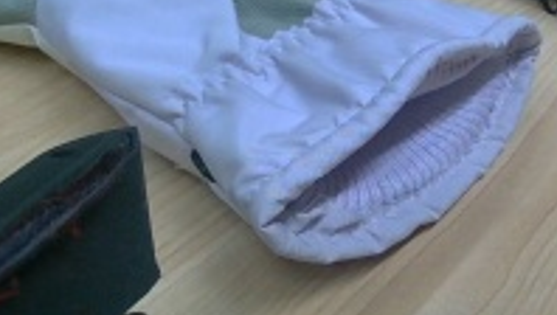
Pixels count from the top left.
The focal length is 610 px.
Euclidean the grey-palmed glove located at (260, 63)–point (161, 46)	3.6 centimeters
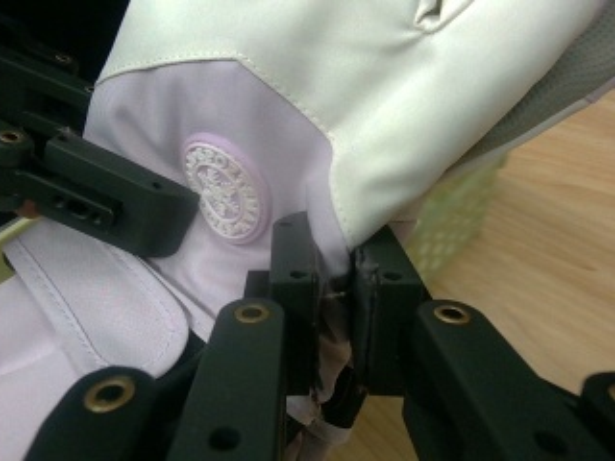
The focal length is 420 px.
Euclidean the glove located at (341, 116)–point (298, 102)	0.9 centimeters
